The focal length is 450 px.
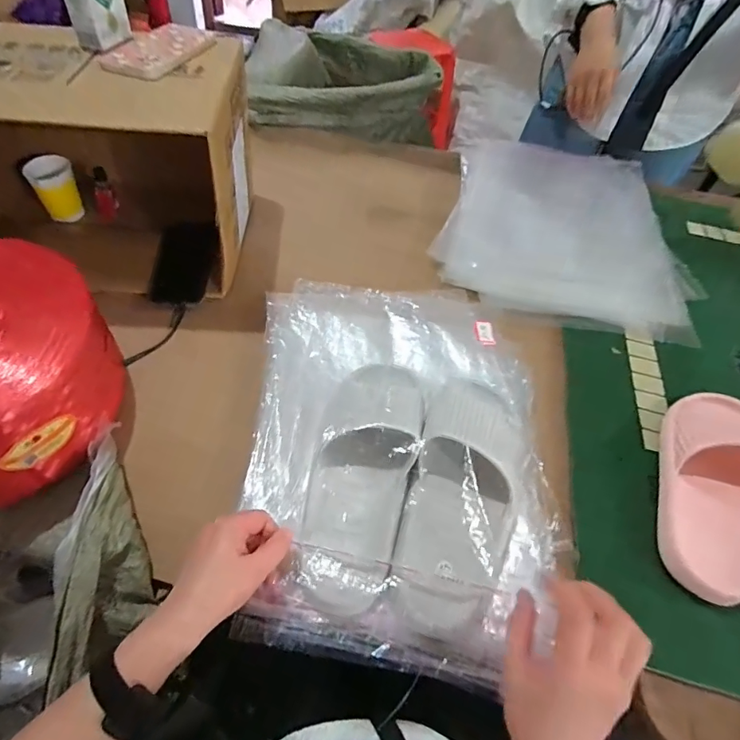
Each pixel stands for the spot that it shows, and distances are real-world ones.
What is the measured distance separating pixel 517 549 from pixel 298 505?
22.8 cm

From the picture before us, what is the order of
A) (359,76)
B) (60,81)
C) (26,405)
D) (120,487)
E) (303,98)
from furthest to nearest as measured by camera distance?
(359,76) > (303,98) > (60,81) > (120,487) > (26,405)

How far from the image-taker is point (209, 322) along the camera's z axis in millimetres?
658

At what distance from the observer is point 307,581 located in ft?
1.358

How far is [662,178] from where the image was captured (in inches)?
45.15

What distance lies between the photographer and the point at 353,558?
0.435 metres

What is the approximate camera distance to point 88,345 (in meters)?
0.461

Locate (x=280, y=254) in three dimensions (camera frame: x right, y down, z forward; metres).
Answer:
(-0.154, -0.193, 0.757)

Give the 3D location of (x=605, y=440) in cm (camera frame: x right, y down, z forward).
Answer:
(28.6, 8.9, 59.0)

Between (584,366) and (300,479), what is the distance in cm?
43.3

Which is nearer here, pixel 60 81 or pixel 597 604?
pixel 597 604

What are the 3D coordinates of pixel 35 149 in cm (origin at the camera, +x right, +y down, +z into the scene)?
(-54.0, -35.4, 69.1)

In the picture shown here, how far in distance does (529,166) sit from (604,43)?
0.762ft

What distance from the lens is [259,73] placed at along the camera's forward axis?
1.091 meters

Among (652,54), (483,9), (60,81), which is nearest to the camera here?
(60,81)

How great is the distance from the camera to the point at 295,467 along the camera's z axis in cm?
49.2

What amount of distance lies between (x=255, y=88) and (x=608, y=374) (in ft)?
3.079

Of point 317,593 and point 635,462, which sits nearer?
point 317,593

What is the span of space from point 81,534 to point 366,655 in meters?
0.288

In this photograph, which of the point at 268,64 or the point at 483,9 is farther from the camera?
the point at 483,9

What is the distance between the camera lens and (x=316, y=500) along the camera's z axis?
0.456 meters

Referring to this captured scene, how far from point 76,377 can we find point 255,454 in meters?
0.201

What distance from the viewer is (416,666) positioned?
1.361 feet
